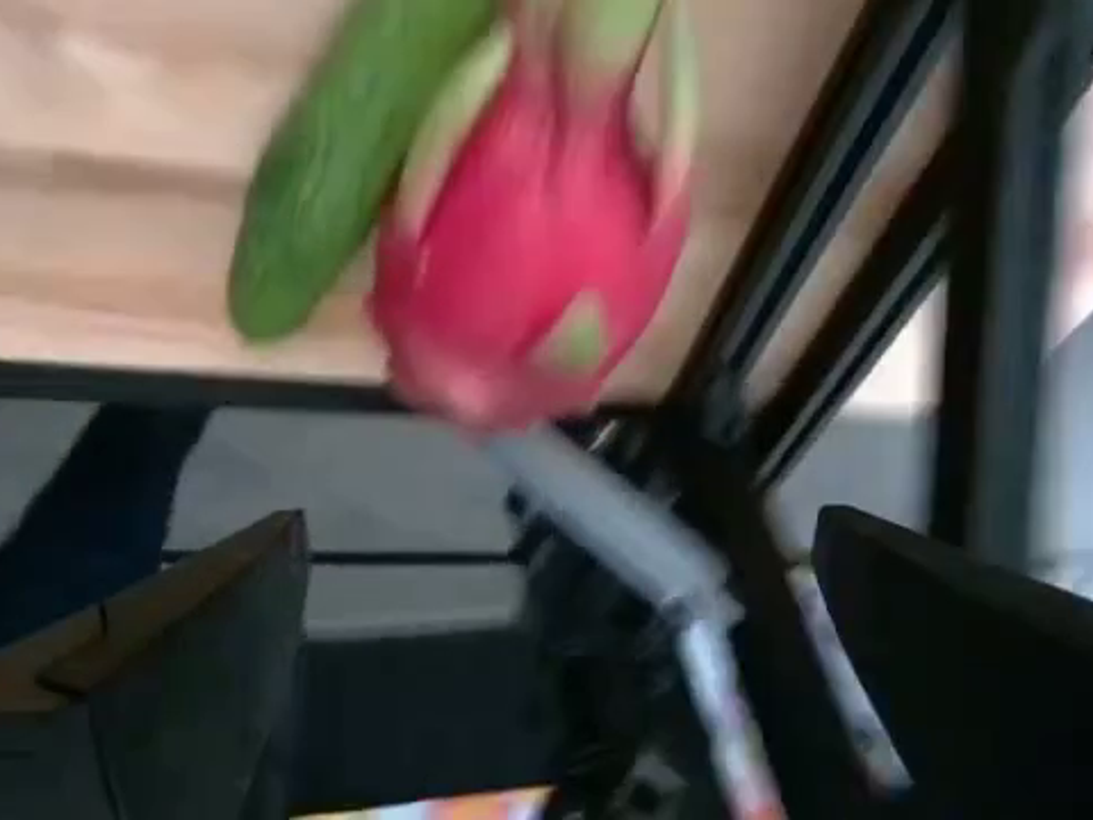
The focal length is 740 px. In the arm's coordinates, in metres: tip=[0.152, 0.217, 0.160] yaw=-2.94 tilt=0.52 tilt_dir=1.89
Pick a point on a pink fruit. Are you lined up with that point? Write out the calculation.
Pink fruit: pixel (531, 231)
Going straight down, the gripper lands at: (517, 124)
Gap right in the image ≈ 0.003 m
Gap up in the image ≈ -0.024 m
Image right, in the arm's axes = (cos(yaw), sin(yaw)) = (cos(-2.94), sin(-2.94)) = (-0.980, -0.200)
Image up, in the arm's axes = (-sin(yaw), cos(yaw)) = (0.200, -0.980)
Move = gap right × image right + gap up × image up = 0.003 × (-0.980, -0.200) + (-0.024) × (0.200, -0.980) = (-0.008, 0.023) m
Target = tip + move = (0.152, 0.217) + (-0.008, 0.023) = (0.144, 0.240) m
Length of the move = √((-0.008)² + 0.023²) = 0.024 m
Lined up (within 0.02 m)? 0.024 ≥ 0.02, so no
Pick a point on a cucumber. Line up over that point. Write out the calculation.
Cucumber: pixel (319, 190)
Going straight down, the gripper lands at: (517, 124)
Gap right in the image ≈ -0.056 m
Gap up in the image ≈ -0.029 m
Image right, in the arm's axes = (cos(yaw), sin(yaw)) = (cos(-2.94), sin(-2.94)) = (-0.980, -0.200)
Image up, in the arm's axes = (-sin(yaw), cos(yaw)) = (0.200, -0.980)
Move = gap right × image right + gap up × image up = -0.056 × (-0.980, -0.200) + (-0.029) × (0.200, -0.980) = (0.049, 0.040) m
Target = tip + move = (0.152, 0.217) + (0.049, 0.040) = (0.201, 0.257) m
Length of the move = √(0.049² + 0.040²) = 0.063 m
Lined up to begin with (within 0.02 m)? 0.063 ≥ 0.02, so no
